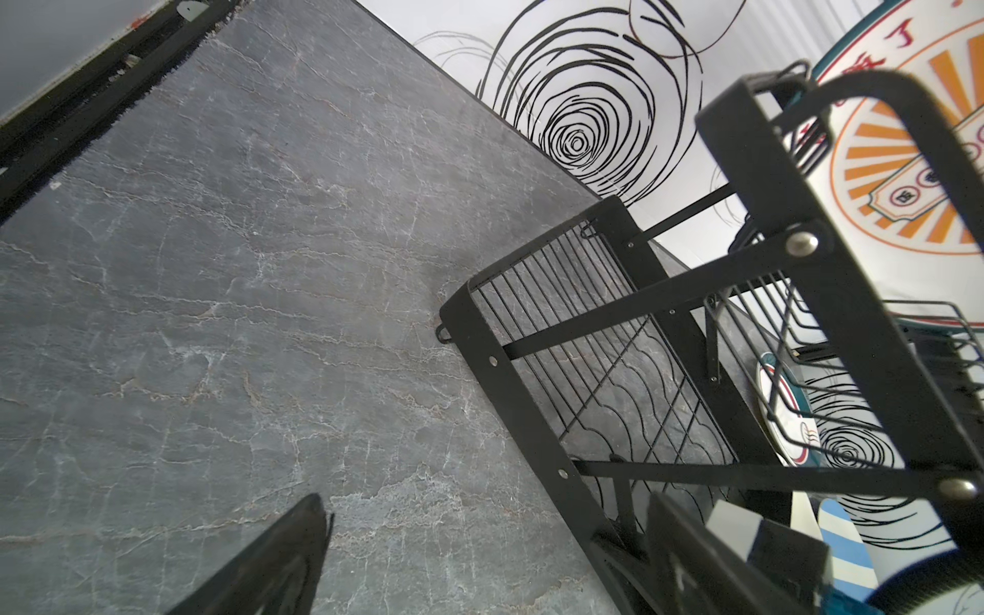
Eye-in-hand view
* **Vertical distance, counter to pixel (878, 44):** 29.2 centimeters
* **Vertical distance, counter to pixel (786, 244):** 23.4 centimeters
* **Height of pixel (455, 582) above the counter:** 0.0 centimeters
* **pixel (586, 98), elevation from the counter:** 6.5 centimeters
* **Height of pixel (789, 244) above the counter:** 23.5 centimeters
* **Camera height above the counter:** 26.7 centimeters
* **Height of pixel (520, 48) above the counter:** 5.7 centimeters
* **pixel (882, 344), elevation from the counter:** 24.2 centimeters
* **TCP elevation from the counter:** 17.6 centimeters
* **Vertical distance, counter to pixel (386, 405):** 0.0 centimeters
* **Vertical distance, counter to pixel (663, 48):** 15.8 centimeters
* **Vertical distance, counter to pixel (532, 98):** 2.2 centimeters
